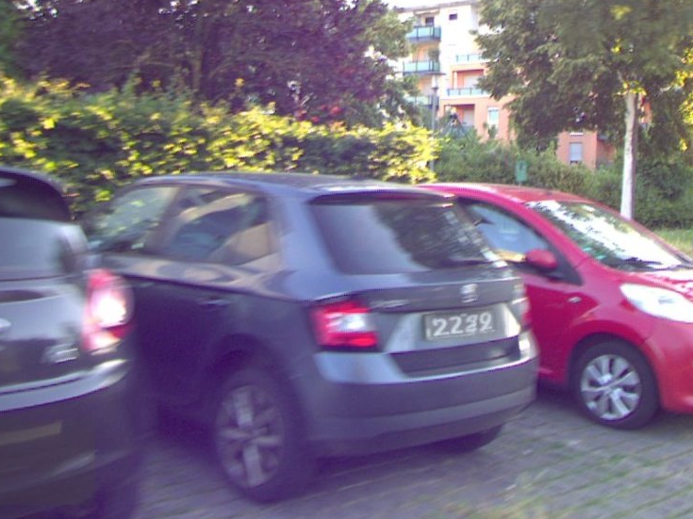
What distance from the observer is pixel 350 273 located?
4.18 m

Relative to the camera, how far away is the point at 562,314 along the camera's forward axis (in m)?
6.28

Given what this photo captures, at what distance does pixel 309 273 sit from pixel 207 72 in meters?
9.89

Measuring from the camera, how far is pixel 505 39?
22.4 meters

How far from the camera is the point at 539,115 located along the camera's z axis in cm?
2279

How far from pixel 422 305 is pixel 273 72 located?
10.2 meters

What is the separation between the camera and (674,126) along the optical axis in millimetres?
22538

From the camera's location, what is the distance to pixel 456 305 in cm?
444

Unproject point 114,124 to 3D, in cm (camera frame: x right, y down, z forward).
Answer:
(-250, -139, 990)

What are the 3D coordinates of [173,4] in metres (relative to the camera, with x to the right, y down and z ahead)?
(-2.59, -3.65, 13.62)

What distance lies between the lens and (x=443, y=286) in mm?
4377

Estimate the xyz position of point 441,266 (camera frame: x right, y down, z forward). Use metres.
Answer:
(0.44, 0.03, 4.43)

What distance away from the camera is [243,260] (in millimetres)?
4527

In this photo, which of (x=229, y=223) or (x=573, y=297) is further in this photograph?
(x=573, y=297)

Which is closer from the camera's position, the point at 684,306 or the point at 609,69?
the point at 684,306

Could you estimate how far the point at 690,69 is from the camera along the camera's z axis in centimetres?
1967

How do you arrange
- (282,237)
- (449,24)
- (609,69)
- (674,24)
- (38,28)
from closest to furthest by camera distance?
(282,237) < (674,24) < (38,28) < (609,69) < (449,24)

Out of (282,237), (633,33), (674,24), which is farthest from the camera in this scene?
(633,33)

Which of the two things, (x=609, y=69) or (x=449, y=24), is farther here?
(x=449, y=24)

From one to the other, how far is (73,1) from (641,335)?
844 centimetres

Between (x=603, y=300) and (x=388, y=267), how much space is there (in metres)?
2.37

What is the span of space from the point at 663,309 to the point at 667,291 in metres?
0.19

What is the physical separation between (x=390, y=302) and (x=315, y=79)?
35.6 feet
